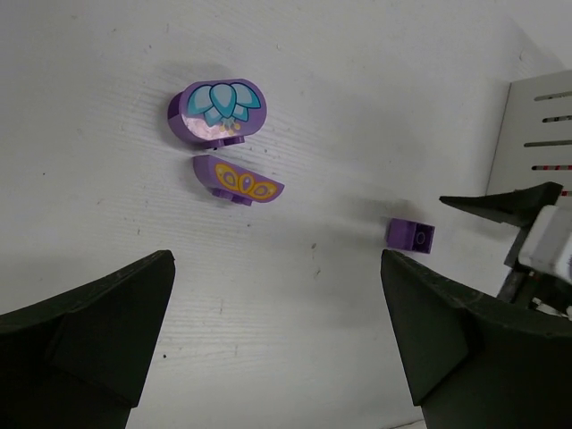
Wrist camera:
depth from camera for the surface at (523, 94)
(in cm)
46.4 centimetres

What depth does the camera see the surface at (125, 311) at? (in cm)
10.8 centimetres

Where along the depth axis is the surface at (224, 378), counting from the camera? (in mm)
291 millimetres

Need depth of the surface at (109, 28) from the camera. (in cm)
21.9 centimetres

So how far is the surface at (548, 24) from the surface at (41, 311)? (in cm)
69.7 centimetres

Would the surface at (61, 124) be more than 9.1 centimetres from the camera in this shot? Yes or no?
yes

